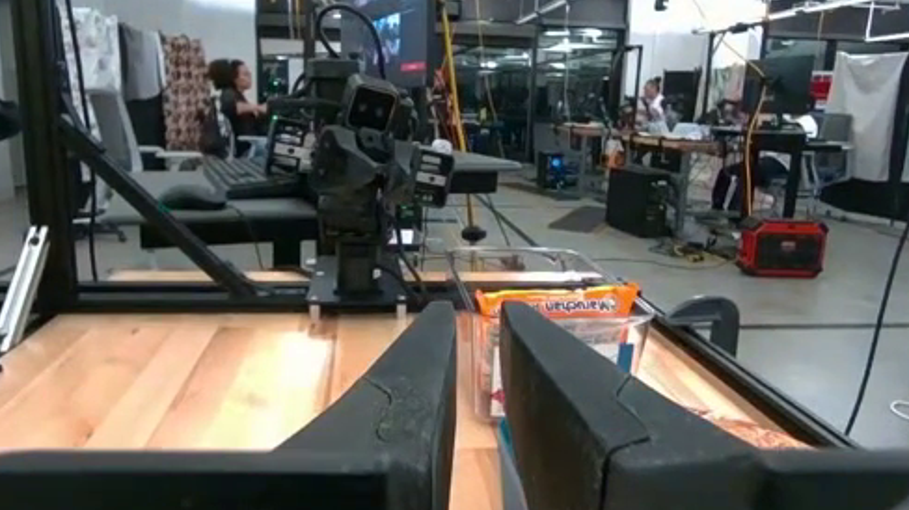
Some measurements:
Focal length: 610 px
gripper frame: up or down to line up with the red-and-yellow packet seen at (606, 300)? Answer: Down
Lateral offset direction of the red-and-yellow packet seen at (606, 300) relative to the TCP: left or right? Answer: Right
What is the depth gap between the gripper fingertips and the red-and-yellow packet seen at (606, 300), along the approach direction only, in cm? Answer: 34.6 cm
